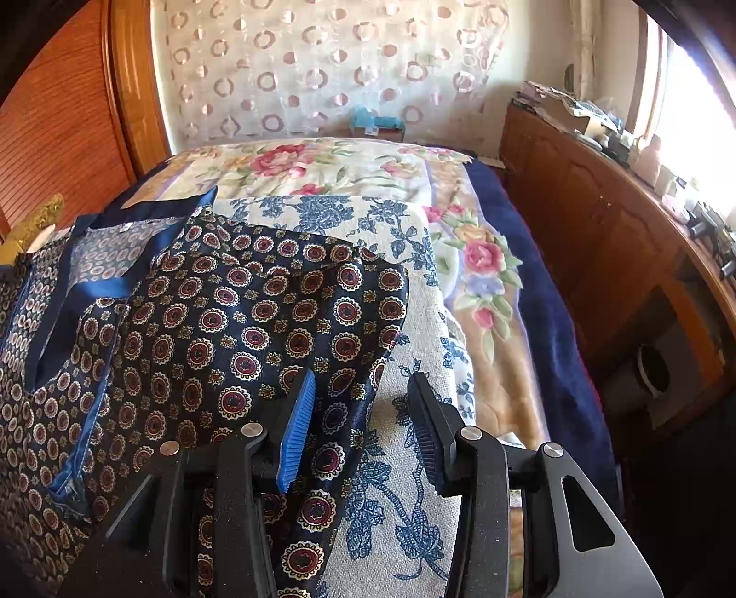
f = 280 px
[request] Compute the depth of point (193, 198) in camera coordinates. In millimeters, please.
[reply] 226
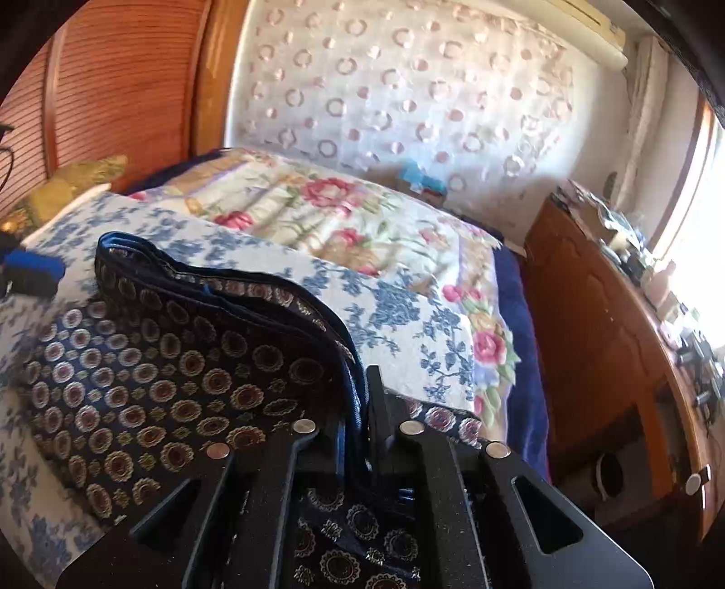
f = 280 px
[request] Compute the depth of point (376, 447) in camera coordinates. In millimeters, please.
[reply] 74
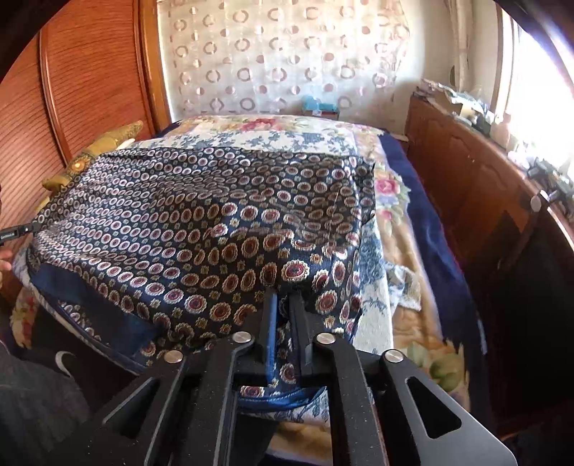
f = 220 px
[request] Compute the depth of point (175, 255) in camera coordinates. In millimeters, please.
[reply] 192
